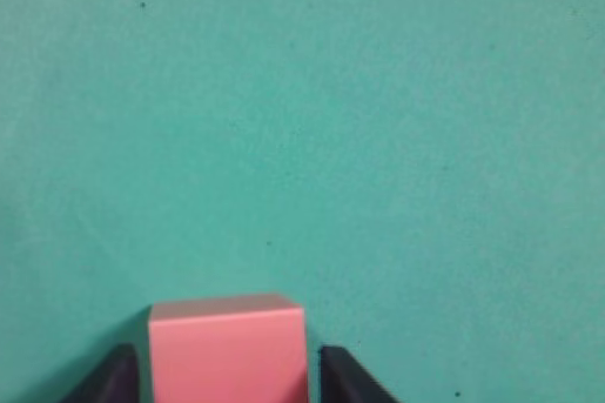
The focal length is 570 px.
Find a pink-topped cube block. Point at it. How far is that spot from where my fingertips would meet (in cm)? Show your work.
Where the fingertips would meet: at (226, 346), depth ~ 12.1 cm
Pink-topped cube block: at (229, 382), depth ~ 11.5 cm
Ahead = object depth - fingertip depth = 11.5 - 12.1 = -0.6 cm
Right of the fingertips ~ 0.1 cm
Down from the fingertips ~ 0.6 cm
Total distance = sqrt(ahead**2 + right**2 + down**2) = sqrt((-0.6)**2 + 0.1**2 + 0.6**2) = 0.9 cm
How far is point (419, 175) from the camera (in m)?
0.16
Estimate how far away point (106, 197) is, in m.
0.15
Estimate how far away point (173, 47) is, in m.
0.15
